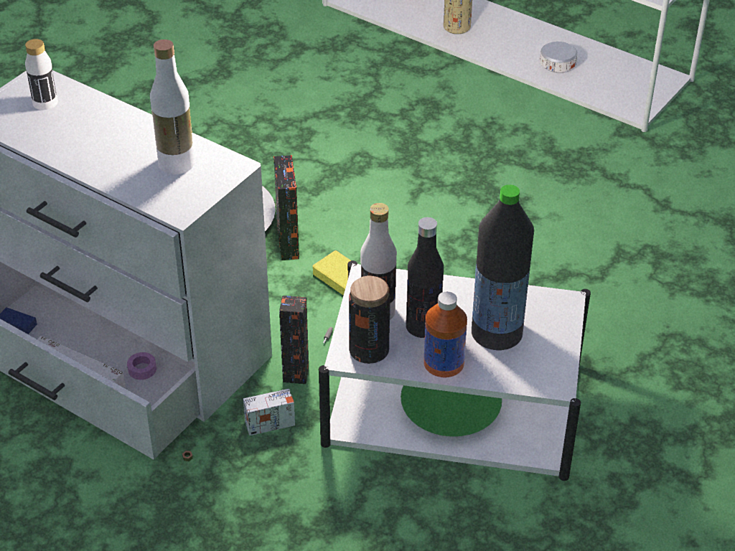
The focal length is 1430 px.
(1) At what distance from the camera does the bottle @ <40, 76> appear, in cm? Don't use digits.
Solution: Two hundred forty-one centimetres
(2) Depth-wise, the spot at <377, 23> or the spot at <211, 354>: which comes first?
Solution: The spot at <211, 354>
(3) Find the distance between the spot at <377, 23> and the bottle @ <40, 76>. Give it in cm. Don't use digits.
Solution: One hundred twenty-three centimetres
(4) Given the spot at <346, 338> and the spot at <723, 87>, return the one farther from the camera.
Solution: The spot at <723, 87>
